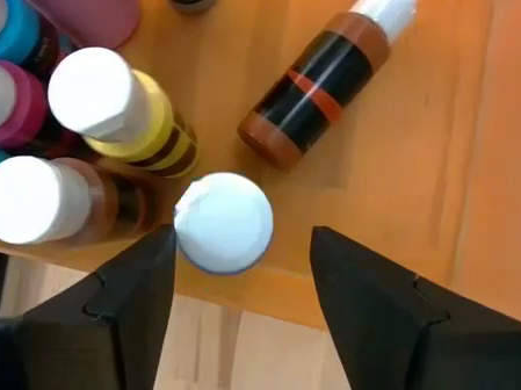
In this camera frame, the fingers aim at the blue-bodied bottle once they move up.
